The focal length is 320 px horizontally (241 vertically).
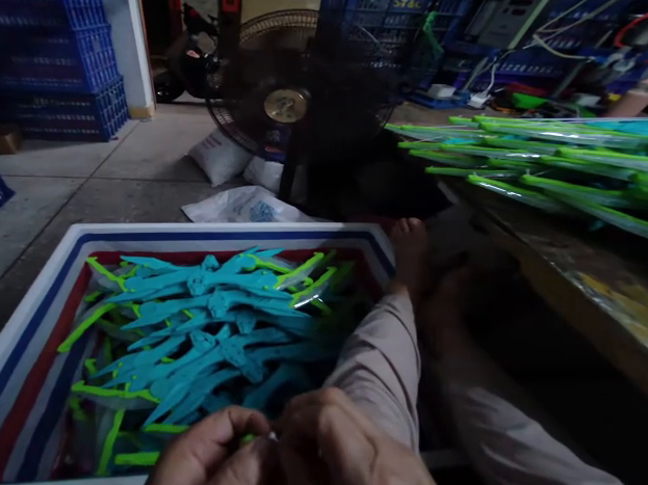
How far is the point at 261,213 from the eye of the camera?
1.201 meters

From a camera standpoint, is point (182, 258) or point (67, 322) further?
point (182, 258)

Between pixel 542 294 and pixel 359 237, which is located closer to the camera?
pixel 542 294

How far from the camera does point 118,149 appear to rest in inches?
72.91

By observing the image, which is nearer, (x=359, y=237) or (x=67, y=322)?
(x=67, y=322)

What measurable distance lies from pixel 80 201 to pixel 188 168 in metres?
0.669

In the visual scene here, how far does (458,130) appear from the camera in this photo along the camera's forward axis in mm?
717

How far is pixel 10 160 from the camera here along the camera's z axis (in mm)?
1498

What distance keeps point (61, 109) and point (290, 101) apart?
1969 mm

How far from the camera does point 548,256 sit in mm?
544

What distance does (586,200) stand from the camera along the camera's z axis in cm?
59.0

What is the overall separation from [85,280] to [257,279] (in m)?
0.478

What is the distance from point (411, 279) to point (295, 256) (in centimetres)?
37.1

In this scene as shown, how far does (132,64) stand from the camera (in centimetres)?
180.4

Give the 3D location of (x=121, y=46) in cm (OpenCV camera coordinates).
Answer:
(-131.5, -171.1, 166.9)

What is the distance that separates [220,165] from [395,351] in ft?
4.664

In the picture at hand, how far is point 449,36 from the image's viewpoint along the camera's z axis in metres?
1.133

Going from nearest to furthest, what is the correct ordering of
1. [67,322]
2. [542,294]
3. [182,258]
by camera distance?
[542,294], [67,322], [182,258]

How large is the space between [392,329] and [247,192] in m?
1.003

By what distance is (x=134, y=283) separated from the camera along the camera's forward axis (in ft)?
2.427

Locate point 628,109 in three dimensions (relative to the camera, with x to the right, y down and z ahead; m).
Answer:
(1.056, -0.646, 1.326)

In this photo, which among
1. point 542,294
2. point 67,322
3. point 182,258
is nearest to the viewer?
point 542,294

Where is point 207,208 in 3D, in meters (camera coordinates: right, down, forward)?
(-0.539, -0.202, 1.406)
